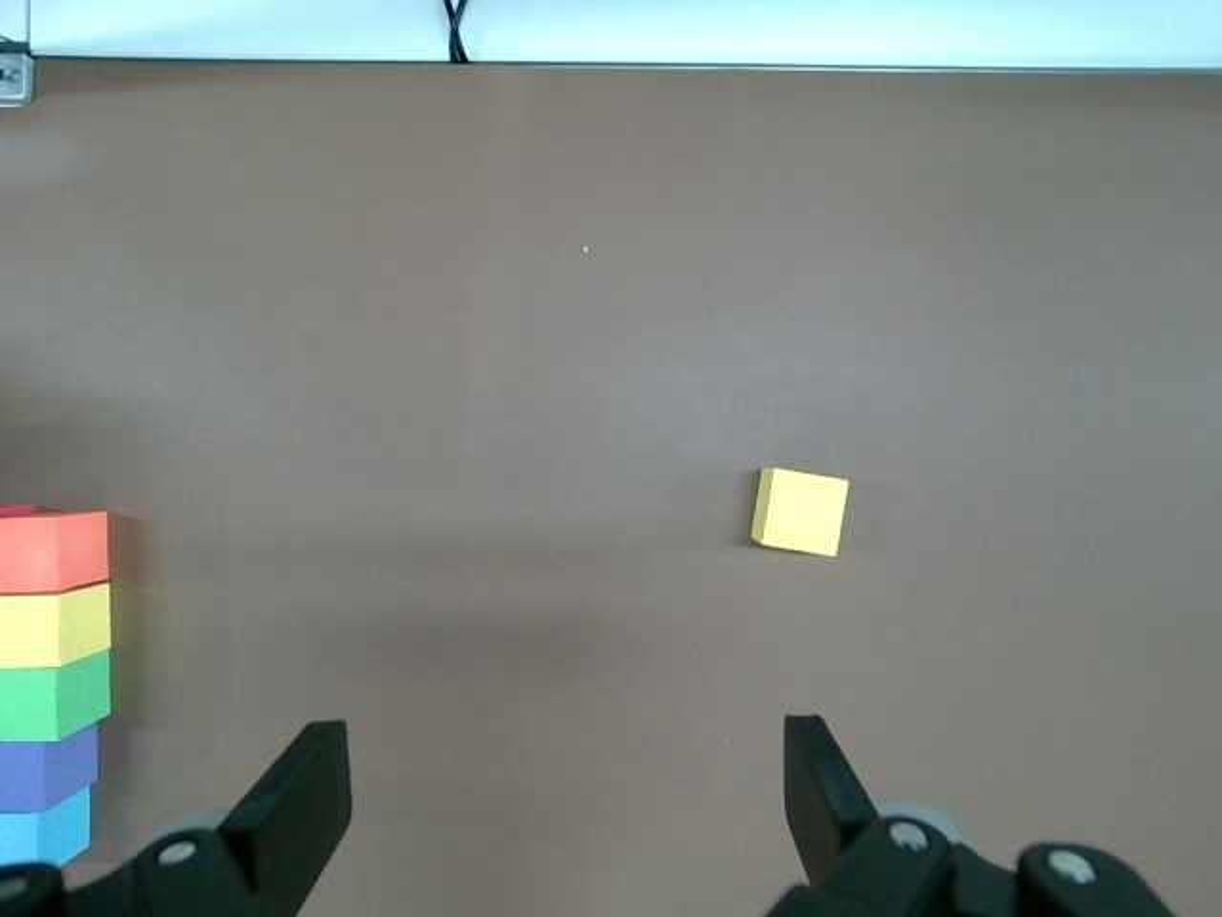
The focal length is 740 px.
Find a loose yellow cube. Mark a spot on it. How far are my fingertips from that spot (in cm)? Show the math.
Where the fingertips would meet: pixel (566, 730), depth ≈ 16.4 cm
Loose yellow cube: pixel (800, 512), depth ≈ 58.6 cm
Ahead = object depth − fingertip depth = 58.6 − 16.4 = 42.2 cm
Right of the fingertips ≈ 15.8 cm
Down from the fingertips ≈ -1.9 cm
Total distance = √(ahead² + right² + down²) = √(42.2² + 15.8² + (-1.9)²) = 45.1 cm
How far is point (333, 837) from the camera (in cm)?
13.9
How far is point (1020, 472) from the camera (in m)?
0.638
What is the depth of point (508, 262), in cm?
65.2
